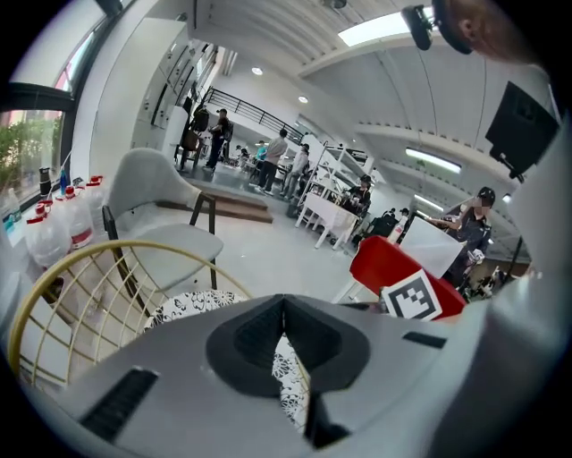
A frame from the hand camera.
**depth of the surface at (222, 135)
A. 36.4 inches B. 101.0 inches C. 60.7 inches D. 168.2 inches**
B. 101.0 inches

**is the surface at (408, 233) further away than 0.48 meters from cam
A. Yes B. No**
A. Yes

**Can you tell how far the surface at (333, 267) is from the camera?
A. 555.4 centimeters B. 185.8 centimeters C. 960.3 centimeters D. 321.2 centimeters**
B. 185.8 centimeters

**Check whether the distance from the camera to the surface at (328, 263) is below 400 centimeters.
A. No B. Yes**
B. Yes

